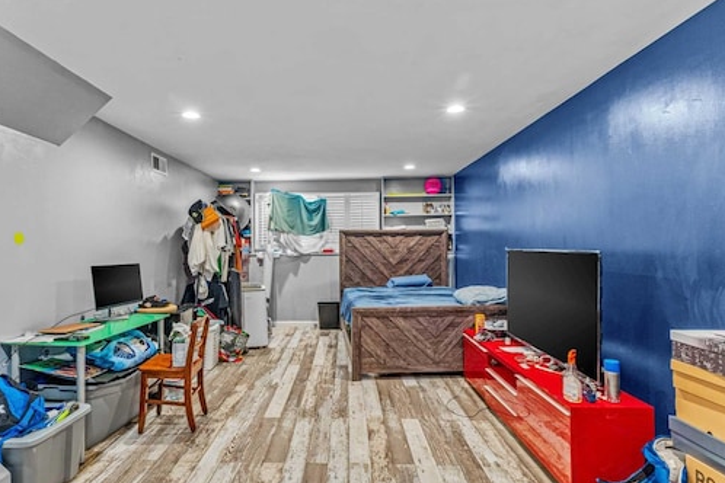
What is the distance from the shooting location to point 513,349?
3.37 meters

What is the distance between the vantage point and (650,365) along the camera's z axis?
7.96ft

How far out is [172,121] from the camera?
360 centimetres

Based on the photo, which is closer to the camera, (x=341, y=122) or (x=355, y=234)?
(x=341, y=122)

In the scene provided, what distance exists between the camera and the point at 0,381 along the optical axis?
7.37ft

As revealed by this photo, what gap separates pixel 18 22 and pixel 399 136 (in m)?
3.18

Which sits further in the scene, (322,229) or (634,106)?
(322,229)

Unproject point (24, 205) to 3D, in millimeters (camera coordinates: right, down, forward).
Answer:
(-2311, -244, 2726)

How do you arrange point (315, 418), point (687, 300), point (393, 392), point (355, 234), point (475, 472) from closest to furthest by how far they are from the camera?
point (687, 300) → point (475, 472) → point (315, 418) → point (393, 392) → point (355, 234)

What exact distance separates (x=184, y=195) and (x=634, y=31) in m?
4.96

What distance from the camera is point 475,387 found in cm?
393

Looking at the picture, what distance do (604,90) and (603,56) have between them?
13.7 inches

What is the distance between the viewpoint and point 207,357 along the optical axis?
4.52 metres

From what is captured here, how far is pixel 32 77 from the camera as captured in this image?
2424 mm

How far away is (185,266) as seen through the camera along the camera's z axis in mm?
5357

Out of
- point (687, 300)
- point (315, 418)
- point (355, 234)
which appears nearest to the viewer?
point (687, 300)

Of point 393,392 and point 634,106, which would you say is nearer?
point 634,106

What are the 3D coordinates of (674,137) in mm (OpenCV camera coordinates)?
(1611, -544, 2240)

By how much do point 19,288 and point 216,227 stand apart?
256 centimetres

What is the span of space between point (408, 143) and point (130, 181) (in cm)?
293

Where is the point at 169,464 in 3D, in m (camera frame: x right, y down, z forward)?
(-1.20, 1.38, 2.60)

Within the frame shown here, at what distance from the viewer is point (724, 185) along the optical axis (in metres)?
1.98

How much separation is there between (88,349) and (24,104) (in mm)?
1766
